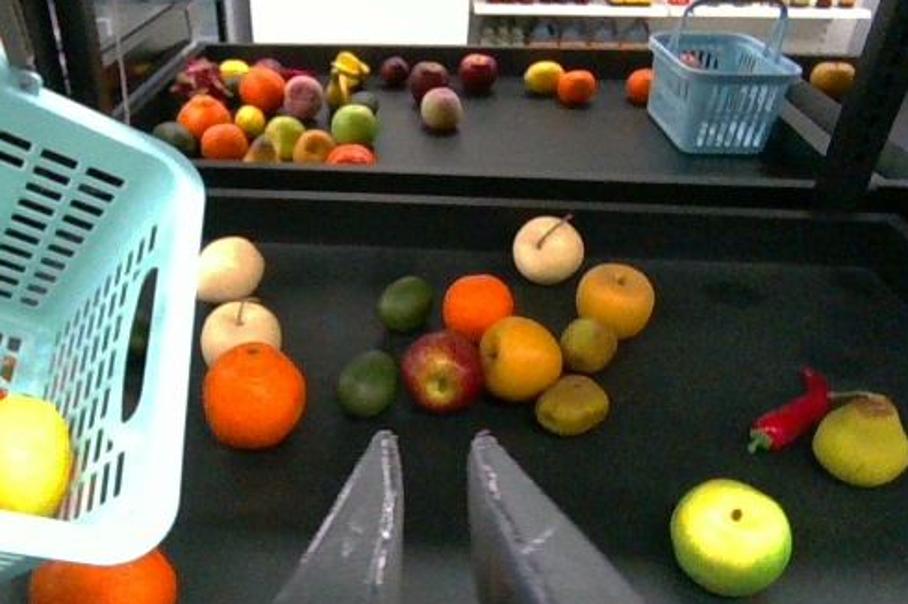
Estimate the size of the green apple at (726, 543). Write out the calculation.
Physical size ≈ 8.8 cm
Edges: (702, 586), (758, 489)
Size in pixels = √((758 − 702)² + (586 − 489)²) = 112 px
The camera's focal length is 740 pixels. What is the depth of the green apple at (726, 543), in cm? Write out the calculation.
Depth = focal length × physical size / size in pixels = 740 × 8.8 / 112 = 58.1 cm
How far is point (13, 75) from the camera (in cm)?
44.0
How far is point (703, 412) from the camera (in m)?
0.742
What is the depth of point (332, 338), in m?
0.853
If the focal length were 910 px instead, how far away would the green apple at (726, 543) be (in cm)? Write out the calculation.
Depth = focal length × physical size / size in pixels = 910 × 8.8 / 112 = 71.5 cm
